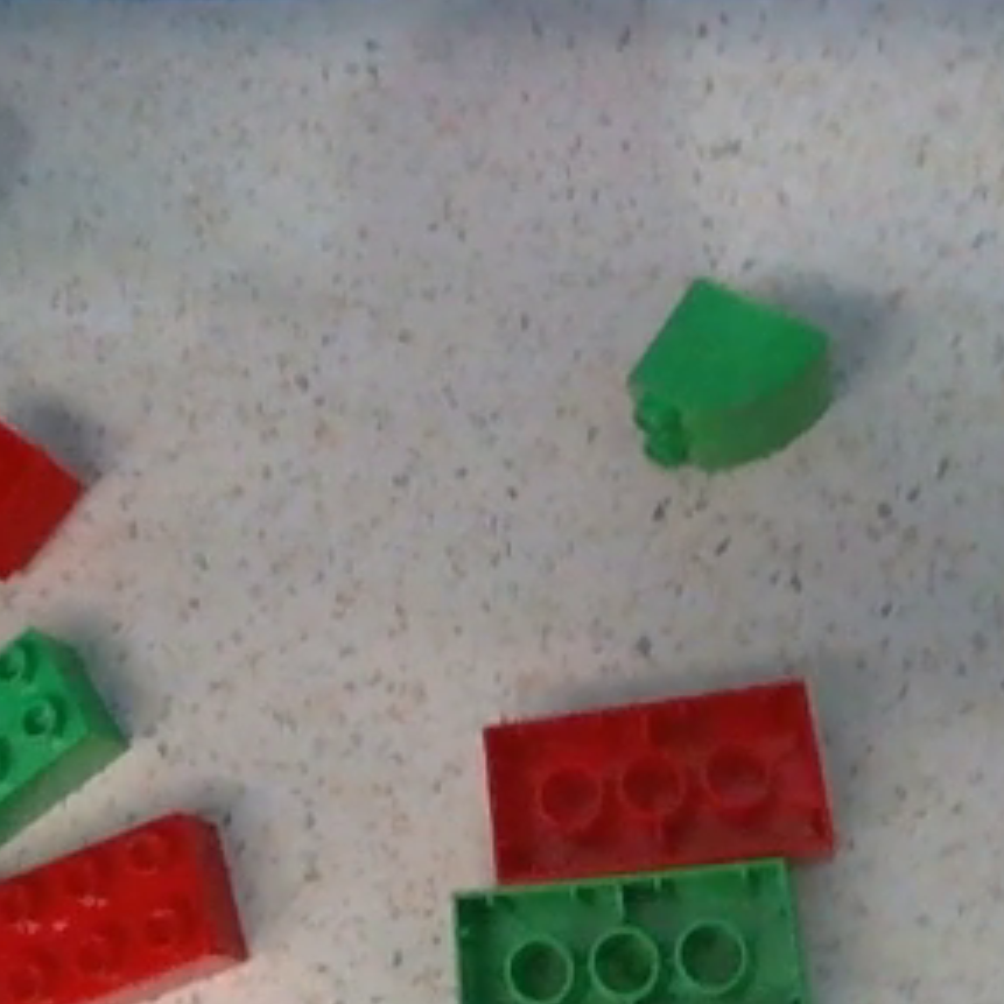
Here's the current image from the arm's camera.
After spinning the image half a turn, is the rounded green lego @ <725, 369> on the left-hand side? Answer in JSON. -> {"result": "yes"}
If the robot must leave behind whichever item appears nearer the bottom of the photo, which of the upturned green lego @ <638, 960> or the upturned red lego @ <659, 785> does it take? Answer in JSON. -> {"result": "the upturned red lego"}
